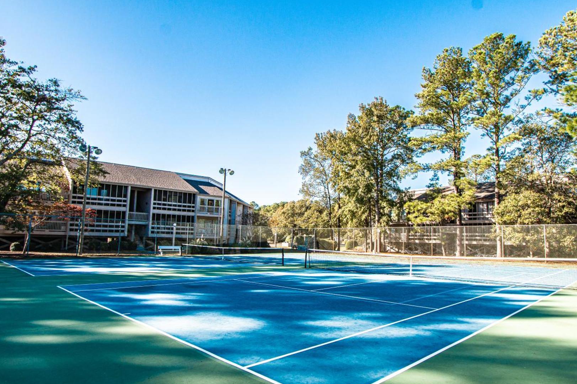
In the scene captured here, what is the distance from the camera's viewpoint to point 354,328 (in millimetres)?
5940

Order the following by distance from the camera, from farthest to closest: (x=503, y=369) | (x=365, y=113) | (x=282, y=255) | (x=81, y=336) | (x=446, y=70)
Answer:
(x=365, y=113)
(x=446, y=70)
(x=282, y=255)
(x=81, y=336)
(x=503, y=369)

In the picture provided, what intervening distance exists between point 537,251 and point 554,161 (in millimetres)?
9078

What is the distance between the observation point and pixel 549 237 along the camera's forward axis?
21.4 meters

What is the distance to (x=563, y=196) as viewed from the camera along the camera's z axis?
24400mm

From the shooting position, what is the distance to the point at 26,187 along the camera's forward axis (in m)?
24.8

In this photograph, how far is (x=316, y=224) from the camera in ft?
146

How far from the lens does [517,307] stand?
7.99 m

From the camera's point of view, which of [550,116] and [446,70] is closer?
[550,116]

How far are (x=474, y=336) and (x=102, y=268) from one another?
16.5 meters

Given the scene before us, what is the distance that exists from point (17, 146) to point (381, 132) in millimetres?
31923

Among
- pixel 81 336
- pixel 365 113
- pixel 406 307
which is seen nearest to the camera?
pixel 81 336

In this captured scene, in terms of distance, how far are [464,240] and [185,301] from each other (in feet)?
77.9

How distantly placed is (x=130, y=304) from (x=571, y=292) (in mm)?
13284

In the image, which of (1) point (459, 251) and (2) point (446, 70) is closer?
(1) point (459, 251)

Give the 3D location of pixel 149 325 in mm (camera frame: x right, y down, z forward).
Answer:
(-2505, 2433, 6097)

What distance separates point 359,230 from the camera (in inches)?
1203

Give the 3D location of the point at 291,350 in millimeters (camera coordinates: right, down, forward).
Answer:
(49, 2293, 4687)

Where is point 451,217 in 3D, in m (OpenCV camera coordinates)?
(15.90, 2.49, 31.28)

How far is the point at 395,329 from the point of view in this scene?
230 inches

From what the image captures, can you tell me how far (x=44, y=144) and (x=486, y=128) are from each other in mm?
34024

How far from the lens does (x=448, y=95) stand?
1226 inches

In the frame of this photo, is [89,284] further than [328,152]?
No
